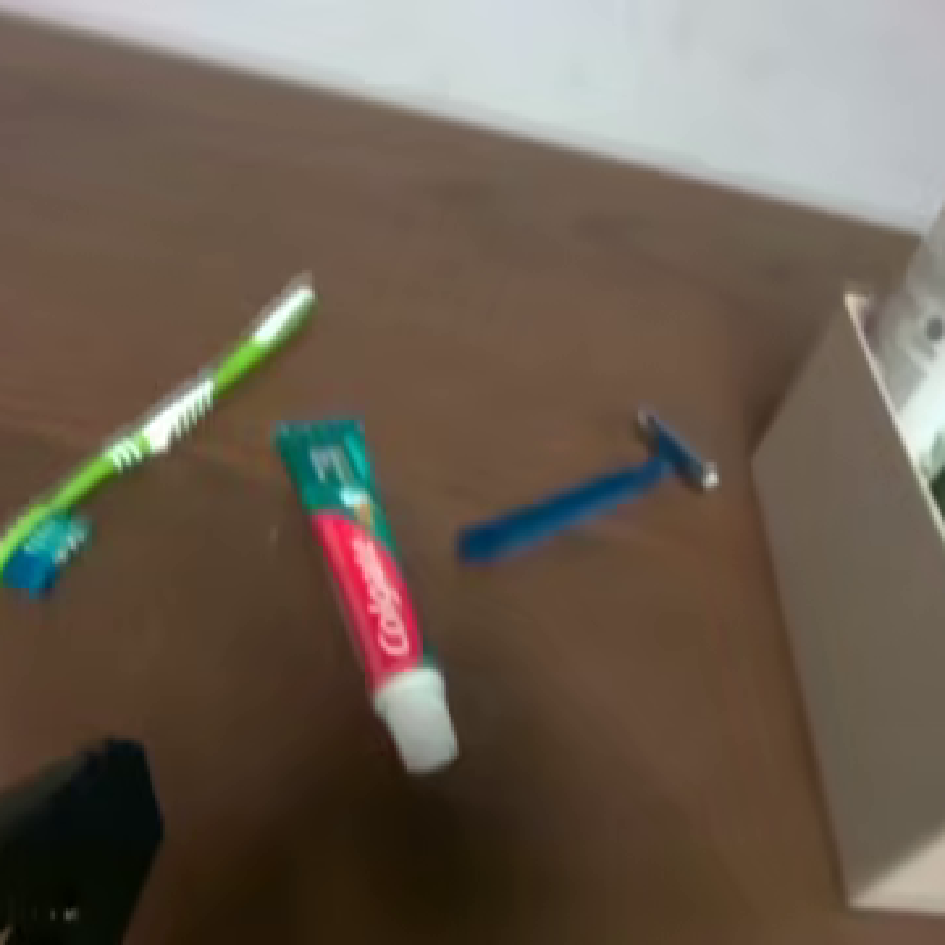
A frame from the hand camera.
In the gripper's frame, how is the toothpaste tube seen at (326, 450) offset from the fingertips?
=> Left 7.7 centimeters, down 5.8 centimeters and forward 21.5 centimeters
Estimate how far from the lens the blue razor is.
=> 31.6 centimeters
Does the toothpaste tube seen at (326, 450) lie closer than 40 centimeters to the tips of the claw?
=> Yes
